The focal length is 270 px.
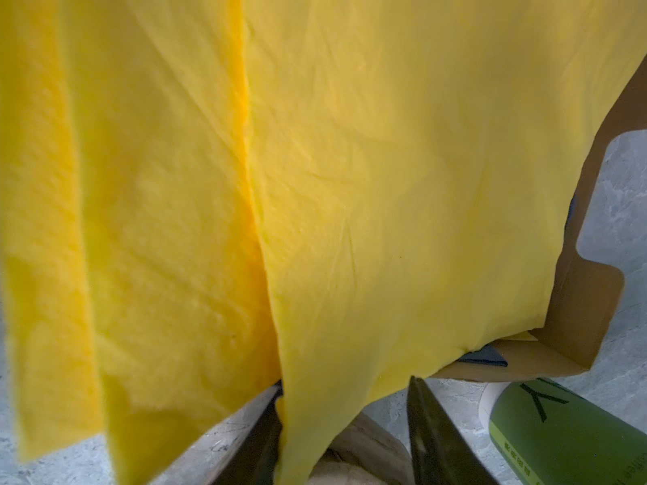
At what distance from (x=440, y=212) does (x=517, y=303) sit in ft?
0.311

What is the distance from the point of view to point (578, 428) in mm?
152

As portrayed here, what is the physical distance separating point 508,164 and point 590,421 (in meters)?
0.160

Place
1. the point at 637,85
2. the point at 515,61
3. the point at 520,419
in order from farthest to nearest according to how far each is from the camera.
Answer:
the point at 520,419 → the point at 637,85 → the point at 515,61

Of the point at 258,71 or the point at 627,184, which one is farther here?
the point at 627,184

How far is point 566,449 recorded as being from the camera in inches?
5.86

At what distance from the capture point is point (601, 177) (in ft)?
0.648

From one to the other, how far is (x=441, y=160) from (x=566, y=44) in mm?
86

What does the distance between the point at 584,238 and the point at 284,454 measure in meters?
0.266

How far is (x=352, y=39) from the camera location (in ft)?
0.257

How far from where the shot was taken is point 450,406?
20.6cm

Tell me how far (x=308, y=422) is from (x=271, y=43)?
95 mm

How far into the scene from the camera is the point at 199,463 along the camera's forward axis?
0.170 m

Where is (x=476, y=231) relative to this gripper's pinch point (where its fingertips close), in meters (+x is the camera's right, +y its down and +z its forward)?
(0.066, -0.054, 0.032)

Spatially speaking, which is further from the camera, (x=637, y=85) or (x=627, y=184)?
(x=627, y=184)

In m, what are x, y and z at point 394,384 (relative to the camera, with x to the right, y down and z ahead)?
(0.031, 0.056, 0.113)

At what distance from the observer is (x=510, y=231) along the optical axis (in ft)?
0.446

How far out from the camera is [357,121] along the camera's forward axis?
85 millimetres

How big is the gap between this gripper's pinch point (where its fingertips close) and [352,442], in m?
0.033

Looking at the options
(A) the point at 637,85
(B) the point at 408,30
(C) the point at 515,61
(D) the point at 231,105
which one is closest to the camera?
(D) the point at 231,105

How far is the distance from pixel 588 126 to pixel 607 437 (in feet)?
0.545

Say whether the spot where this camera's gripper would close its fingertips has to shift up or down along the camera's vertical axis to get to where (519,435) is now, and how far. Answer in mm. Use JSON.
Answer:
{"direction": "down", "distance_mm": 74}

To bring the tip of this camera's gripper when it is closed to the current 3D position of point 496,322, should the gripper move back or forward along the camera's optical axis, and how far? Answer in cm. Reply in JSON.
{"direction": "forward", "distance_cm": 5.7}

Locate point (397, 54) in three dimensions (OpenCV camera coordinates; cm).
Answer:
(2.5, -5.8, 8.7)

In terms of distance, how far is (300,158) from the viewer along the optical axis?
0.073m

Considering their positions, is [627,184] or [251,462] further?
[627,184]

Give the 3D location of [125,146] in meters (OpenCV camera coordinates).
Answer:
(-0.033, -0.015, 0.050)
